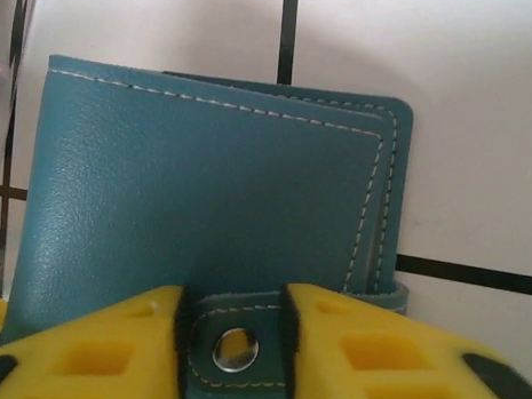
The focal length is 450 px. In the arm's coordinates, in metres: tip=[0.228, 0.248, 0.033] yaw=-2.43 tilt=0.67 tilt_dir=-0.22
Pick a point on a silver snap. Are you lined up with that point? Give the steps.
Silver snap: at (233, 350)
Where the gripper would land if lowered vertically: (237, 309)
Gap right in the image ≈ 0.001 m
Gap up in the image ≈ -0.007 m
Image right, in the arm's axes = (cos(yaw), sin(yaw)) = (cos(-2.43), sin(-2.43)) = (-0.757, -0.653)
Image up, in the arm's axes = (-sin(yaw), cos(yaw)) = (0.653, -0.757)
Move = gap right * image right + gap up * image up = 0.001 * (-0.757, -0.653) + (-0.007) * (0.653, -0.757) = (-0.005, 0.005) m
Goal = tip + move = (0.228, 0.248) + (-0.005, 0.005) = (0.223, 0.253) m
Distance to move = sqrt((-0.005)^2 + 0.005^2) = 0.007 m
Lined up (within 0.02 m)? 0.007 < 0.02, so yes
